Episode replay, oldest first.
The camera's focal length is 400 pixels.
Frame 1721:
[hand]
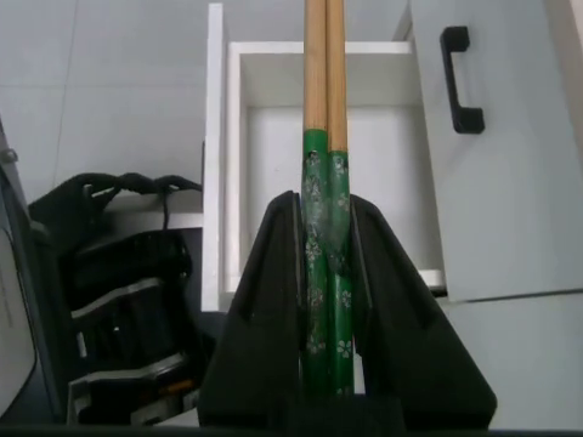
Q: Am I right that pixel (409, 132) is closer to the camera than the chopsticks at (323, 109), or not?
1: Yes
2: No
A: 2: No
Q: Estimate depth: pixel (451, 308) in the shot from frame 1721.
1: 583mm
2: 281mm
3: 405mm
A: 3: 405mm
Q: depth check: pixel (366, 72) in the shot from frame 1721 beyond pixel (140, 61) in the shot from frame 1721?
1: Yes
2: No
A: 2: No
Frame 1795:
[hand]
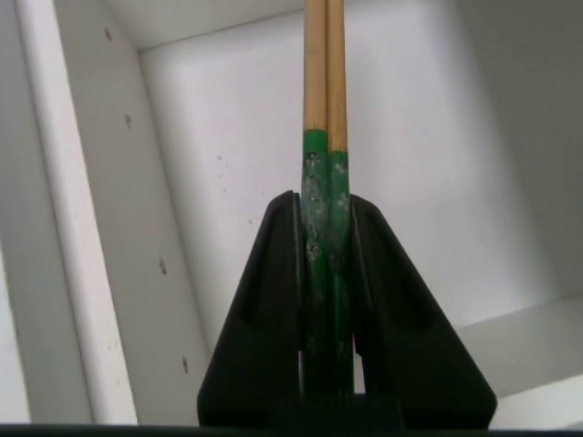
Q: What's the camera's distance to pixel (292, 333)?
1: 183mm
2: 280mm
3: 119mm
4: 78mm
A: 4: 78mm
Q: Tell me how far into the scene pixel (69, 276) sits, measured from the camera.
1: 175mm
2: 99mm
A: 1: 175mm
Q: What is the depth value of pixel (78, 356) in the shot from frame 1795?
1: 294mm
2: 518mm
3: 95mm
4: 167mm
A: 4: 167mm
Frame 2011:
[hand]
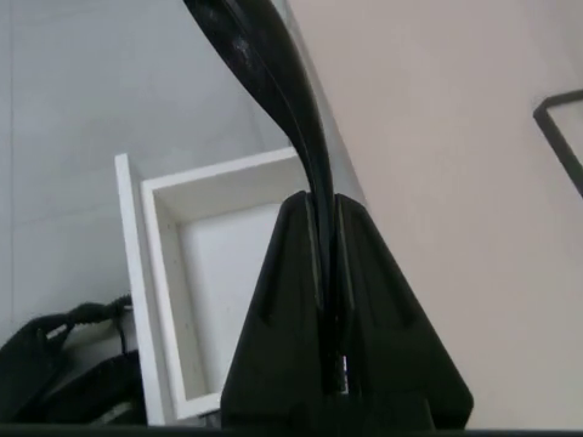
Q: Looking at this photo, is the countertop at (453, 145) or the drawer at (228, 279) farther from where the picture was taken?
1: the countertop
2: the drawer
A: 2: the drawer
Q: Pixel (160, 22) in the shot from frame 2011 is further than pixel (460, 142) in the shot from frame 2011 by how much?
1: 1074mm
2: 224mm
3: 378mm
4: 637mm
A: 1: 1074mm
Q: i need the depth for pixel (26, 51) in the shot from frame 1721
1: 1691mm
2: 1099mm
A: 2: 1099mm
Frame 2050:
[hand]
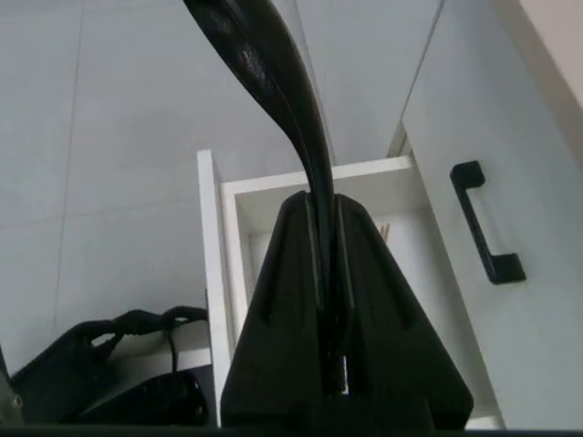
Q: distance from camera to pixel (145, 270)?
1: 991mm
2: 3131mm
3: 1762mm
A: 1: 991mm
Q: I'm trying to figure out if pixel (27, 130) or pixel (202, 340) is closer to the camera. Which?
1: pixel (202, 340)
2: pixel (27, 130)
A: 1: pixel (202, 340)
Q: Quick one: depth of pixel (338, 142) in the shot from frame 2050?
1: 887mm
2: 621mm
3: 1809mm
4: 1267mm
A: 1: 887mm
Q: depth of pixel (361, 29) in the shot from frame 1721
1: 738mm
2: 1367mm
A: 1: 738mm
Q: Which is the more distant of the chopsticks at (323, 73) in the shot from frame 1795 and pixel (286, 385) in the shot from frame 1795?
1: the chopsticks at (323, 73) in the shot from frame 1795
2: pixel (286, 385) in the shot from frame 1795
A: 1: the chopsticks at (323, 73) in the shot from frame 1795
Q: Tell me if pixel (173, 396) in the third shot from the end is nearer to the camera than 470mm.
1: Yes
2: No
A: 1: Yes
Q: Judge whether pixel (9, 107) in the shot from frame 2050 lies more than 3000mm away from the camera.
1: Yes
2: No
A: 2: No
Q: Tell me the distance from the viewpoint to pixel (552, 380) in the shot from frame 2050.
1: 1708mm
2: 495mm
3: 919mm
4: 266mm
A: 4: 266mm
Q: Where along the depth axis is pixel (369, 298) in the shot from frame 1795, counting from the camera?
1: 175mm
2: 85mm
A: 2: 85mm
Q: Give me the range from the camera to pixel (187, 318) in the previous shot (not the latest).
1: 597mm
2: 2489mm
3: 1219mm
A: 1: 597mm
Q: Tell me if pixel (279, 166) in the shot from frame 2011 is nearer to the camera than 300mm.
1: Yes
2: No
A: 2: No
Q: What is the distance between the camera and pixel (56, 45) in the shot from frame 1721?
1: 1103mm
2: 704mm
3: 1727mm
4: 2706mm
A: 1: 1103mm
